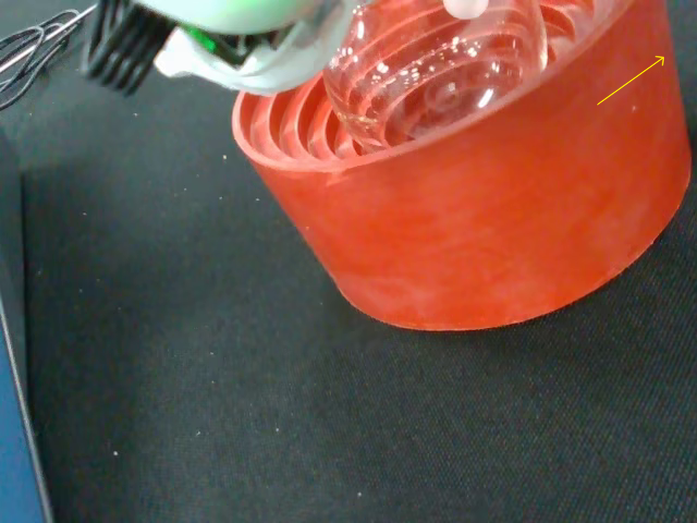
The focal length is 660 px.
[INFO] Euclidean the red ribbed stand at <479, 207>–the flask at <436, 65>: 4.5 cm
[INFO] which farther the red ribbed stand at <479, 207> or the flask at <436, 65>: The flask
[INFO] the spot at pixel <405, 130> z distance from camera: 14.9 cm
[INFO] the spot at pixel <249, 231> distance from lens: 21.2 cm
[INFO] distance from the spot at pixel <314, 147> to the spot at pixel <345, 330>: 4.5 cm
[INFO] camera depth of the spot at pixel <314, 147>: 15.9 cm
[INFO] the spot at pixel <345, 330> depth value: 16.4 cm
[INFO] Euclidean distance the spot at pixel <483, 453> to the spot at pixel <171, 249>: 13.6 cm
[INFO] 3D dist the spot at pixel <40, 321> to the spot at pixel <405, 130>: 15.1 cm
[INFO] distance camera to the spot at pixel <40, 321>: 22.8 cm
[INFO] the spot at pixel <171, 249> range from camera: 22.4 cm
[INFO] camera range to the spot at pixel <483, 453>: 12.7 cm
